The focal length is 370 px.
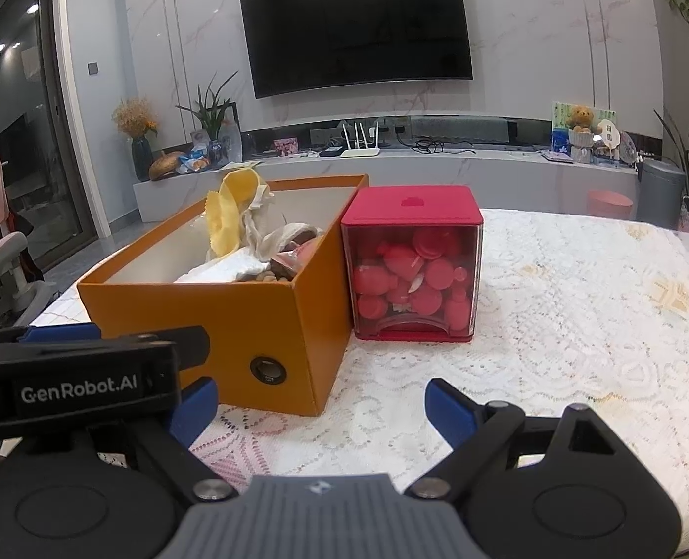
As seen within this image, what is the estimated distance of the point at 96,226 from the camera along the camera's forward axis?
7.248 ft

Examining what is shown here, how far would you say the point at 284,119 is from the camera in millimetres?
2017

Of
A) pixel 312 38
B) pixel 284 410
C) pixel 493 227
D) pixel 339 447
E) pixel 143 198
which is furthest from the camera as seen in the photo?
pixel 143 198

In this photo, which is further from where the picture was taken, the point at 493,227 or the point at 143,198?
the point at 143,198

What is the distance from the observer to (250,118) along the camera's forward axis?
6.781ft

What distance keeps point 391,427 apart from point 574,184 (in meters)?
1.726

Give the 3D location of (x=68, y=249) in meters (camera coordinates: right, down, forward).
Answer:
(-1.902, -0.230, 2.046)

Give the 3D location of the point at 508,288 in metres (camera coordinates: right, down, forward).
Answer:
(0.189, 0.009, 0.397)

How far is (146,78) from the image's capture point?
208.7 centimetres

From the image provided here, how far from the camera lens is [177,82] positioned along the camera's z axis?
6.739ft

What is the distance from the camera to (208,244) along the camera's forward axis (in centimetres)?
47.0

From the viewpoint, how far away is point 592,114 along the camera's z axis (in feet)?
4.777

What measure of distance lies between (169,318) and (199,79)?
234.0cm

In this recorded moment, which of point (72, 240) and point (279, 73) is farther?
point (72, 240)

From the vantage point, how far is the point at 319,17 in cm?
157.0

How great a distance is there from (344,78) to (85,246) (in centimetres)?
204.7

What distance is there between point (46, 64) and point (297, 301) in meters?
2.827
